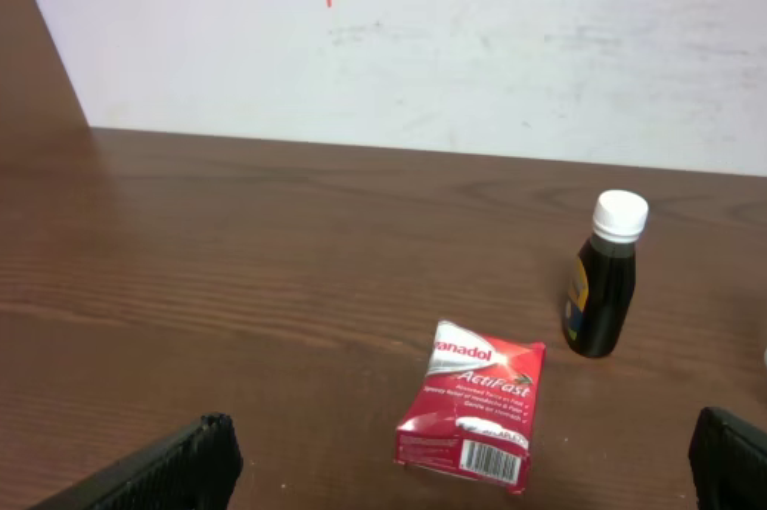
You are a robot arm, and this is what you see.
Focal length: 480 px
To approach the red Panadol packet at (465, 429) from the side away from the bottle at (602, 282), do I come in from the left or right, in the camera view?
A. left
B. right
A.
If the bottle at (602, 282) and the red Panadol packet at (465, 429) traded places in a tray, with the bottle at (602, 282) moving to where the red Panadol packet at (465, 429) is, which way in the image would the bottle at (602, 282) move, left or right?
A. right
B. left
B.
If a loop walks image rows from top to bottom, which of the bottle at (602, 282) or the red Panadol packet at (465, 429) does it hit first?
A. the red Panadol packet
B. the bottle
B.
